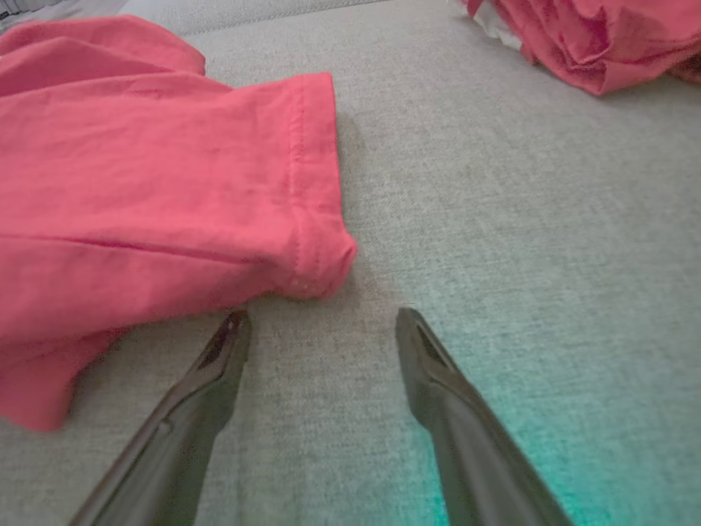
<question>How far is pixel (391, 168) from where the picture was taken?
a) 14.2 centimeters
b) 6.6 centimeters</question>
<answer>a</answer>
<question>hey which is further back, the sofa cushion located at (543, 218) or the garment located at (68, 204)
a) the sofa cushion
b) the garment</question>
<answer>a</answer>
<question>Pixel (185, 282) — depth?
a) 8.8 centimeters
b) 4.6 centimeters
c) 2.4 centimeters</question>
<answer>a</answer>
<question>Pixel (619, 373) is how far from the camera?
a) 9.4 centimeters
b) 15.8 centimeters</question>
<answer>a</answer>
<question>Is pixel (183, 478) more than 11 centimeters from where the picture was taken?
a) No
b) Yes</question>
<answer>a</answer>
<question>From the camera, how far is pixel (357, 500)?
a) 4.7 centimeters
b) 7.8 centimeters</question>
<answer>b</answer>
